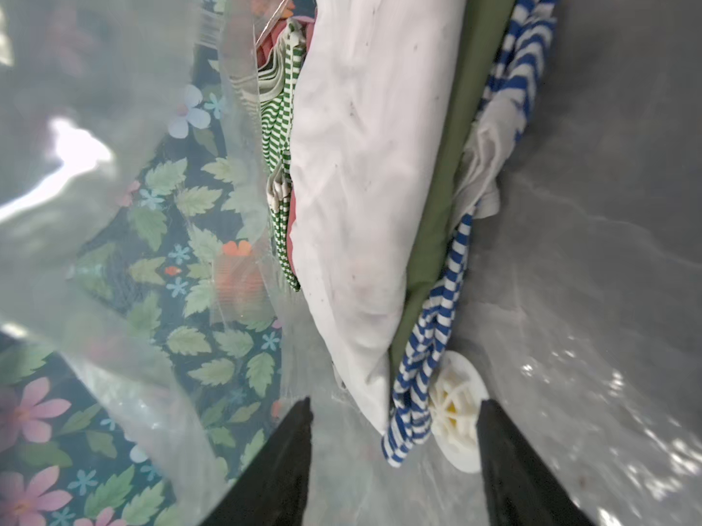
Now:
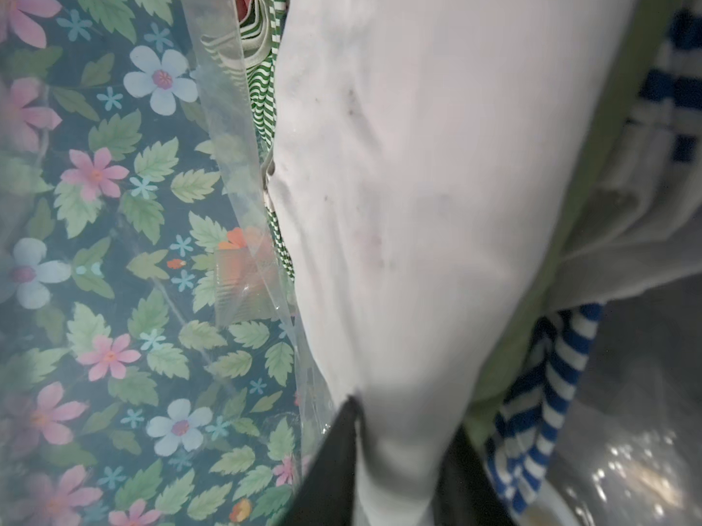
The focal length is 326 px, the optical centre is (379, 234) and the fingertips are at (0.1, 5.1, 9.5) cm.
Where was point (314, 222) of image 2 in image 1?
[323, 183]
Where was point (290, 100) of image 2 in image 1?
[306, 109]
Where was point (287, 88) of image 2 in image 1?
[304, 101]
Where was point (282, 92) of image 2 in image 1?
[300, 105]
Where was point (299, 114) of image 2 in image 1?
[312, 117]
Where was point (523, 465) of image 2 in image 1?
[434, 316]
